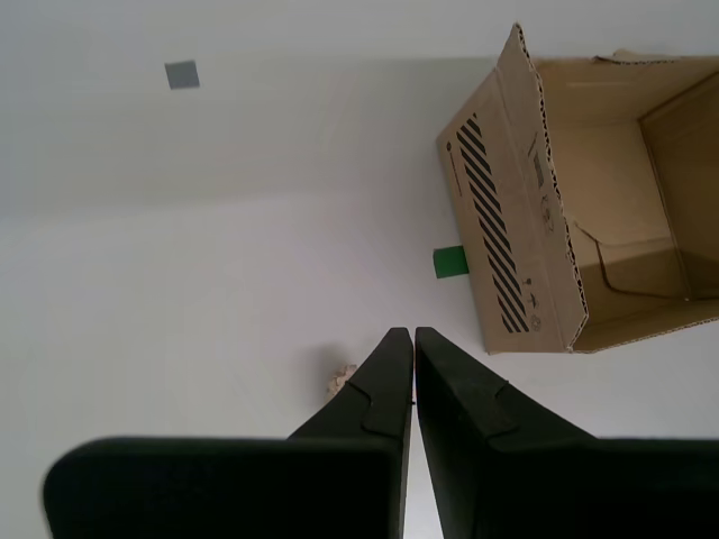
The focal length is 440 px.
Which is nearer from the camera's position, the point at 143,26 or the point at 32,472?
the point at 32,472

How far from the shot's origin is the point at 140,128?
1.088 feet

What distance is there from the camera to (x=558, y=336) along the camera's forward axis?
0.895ft

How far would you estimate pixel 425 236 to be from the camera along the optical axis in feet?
1.232

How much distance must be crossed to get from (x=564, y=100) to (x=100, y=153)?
1.215ft

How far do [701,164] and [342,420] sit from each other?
0.468 metres

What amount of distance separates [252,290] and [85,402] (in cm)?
13.2

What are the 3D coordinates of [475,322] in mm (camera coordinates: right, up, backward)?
(90, -41, -374)

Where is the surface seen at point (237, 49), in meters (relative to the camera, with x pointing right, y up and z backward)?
(-0.107, 0.183, -0.359)

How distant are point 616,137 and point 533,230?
9.37 inches

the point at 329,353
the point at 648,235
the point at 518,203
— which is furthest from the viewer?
the point at 648,235

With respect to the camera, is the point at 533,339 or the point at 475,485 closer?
the point at 475,485

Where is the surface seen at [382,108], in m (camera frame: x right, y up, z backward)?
(0.012, 0.143, -0.381)

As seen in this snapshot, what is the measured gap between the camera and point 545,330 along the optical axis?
28.6 centimetres

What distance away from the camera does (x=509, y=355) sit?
1.231 feet

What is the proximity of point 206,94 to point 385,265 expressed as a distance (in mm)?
196

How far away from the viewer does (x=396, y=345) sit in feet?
0.310

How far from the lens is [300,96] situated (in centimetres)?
36.6

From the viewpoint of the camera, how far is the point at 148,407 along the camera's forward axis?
1.000ft

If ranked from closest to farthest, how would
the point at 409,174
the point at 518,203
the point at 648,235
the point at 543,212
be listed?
the point at 543,212 < the point at 518,203 < the point at 409,174 < the point at 648,235

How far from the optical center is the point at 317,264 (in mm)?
349

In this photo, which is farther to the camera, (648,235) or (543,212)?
(648,235)

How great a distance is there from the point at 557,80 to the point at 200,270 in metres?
0.304
